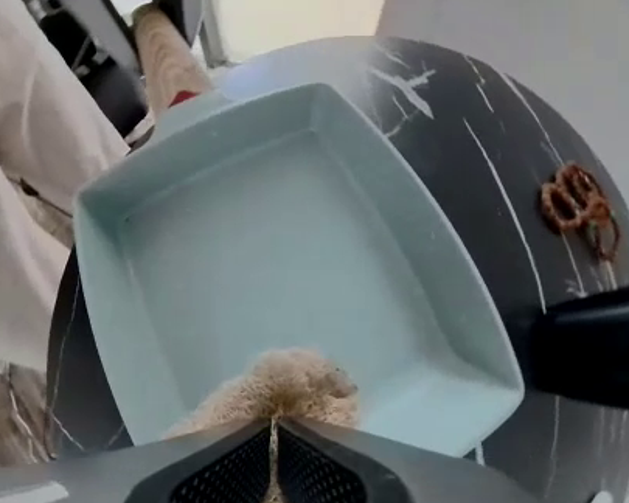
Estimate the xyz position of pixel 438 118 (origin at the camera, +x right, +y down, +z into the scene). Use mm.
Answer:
(110, -118, 195)

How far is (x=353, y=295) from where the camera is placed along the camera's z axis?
0.125 meters

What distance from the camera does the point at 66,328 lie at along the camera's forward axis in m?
0.097

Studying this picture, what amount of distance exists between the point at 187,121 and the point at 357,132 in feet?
0.306

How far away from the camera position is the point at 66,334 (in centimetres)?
9.5

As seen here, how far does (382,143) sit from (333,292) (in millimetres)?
81

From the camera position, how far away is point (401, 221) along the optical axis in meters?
0.126

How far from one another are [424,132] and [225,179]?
0.158 meters

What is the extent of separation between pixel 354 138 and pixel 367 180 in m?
0.024

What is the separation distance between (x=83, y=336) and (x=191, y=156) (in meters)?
0.133

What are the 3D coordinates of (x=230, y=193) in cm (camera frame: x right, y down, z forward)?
(-4.9, -3.6, 13.6)

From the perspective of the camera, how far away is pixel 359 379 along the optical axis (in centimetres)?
11.0

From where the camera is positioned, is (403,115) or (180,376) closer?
(180,376)

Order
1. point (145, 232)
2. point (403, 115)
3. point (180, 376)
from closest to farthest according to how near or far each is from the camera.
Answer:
point (180, 376), point (145, 232), point (403, 115)

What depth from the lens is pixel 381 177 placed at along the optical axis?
0.417 feet

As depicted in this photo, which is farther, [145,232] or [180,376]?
[145,232]

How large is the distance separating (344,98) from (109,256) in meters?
0.157

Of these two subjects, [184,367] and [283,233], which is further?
[283,233]

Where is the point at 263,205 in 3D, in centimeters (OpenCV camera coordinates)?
(-2.9, -2.7, 13.6)

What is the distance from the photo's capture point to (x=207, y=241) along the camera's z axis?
0.125 meters

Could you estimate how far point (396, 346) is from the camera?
0.118 m

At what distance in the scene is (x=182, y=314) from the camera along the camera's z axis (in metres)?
0.109

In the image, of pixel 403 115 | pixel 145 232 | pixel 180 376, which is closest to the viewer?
pixel 180 376
